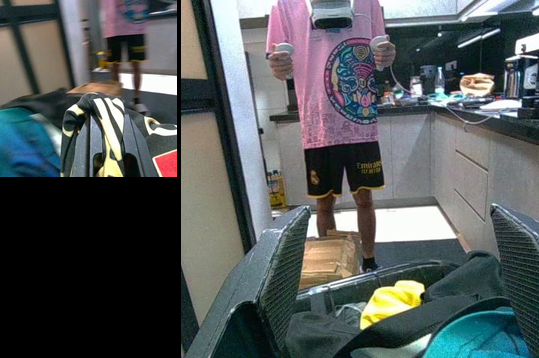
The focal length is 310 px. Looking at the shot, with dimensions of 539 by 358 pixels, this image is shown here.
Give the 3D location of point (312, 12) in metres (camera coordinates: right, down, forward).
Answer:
(-0.176, -0.625, 1.144)

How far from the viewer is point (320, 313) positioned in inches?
14.35

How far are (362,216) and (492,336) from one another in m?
1.277

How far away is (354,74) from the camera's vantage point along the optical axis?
1.260 metres

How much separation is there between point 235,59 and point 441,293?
105.5cm

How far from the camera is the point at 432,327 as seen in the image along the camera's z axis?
230 millimetres

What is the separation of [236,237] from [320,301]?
0.762m

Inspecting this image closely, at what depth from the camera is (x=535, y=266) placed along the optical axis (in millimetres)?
81

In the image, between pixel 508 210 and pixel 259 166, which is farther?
pixel 259 166

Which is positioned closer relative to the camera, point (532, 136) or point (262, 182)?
point (532, 136)

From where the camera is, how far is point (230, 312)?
0.220 feet

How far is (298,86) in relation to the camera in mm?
1282

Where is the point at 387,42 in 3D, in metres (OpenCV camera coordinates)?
(0.104, -0.515, 1.146)

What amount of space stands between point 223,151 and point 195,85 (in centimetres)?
21.3

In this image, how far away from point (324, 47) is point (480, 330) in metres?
1.205

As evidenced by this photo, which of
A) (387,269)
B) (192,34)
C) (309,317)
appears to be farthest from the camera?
(192,34)

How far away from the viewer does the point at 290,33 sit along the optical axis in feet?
4.025

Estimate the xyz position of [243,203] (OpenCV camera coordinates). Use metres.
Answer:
(-0.399, 0.086, 1.058)

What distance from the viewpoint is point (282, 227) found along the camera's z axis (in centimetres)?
9.2

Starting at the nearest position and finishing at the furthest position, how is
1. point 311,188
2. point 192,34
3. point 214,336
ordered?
point 214,336 < point 192,34 < point 311,188

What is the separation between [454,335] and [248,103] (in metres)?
1.121

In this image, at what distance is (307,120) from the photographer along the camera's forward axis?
1278 millimetres

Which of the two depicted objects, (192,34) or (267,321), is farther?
(192,34)
